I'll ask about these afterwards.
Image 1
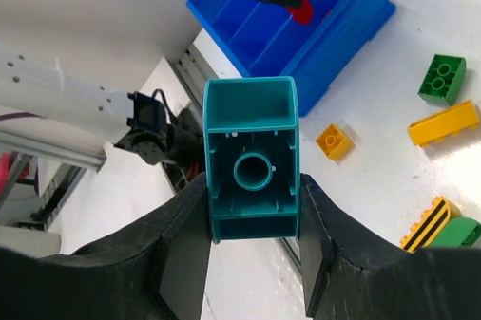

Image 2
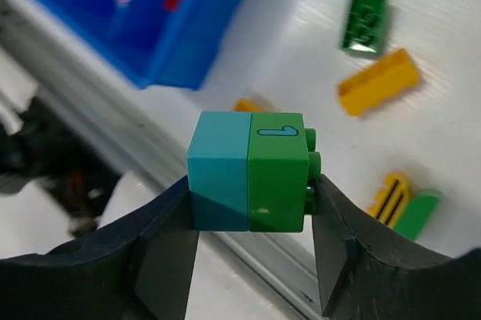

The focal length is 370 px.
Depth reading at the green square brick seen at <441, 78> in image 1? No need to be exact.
approx. 0.38 m
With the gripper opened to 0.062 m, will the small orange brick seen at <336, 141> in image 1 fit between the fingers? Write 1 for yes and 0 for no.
1
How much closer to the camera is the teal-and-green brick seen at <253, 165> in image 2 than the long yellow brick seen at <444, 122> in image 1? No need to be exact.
0.24 m
